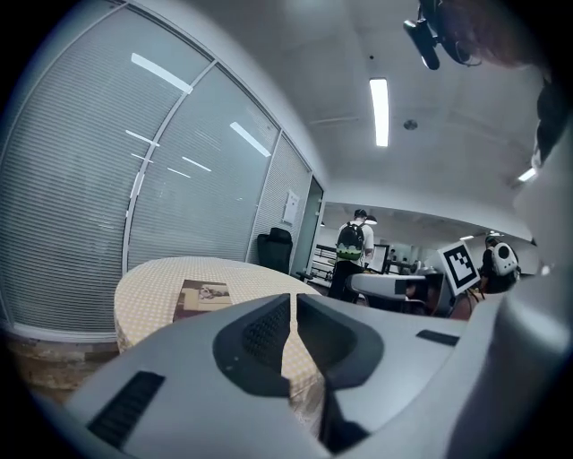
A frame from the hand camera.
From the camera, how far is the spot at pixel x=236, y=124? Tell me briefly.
1.02 m.
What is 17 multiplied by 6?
102
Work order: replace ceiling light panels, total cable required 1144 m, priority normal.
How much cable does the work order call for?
The work order calls for 1144 m of cable.
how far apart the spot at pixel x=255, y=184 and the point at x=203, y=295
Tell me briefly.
roughly 1.22 m
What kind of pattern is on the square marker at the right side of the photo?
A black and white blocky code pattern
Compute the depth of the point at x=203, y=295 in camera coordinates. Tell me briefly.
Roughly 0.37 m from the viewpoint.
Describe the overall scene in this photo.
This is a wide-angle view of an office-like room, with a gripper in the foreground and a round table covered by a cloth just beyond it. Large glass panels with blinds line the left side, and people wearing backpacks are in the background. Long ceiling lights brighten the room.
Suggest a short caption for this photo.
Gripper's view of a table in an office
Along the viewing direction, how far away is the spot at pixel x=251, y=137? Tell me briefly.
Looks like 1.20 m.
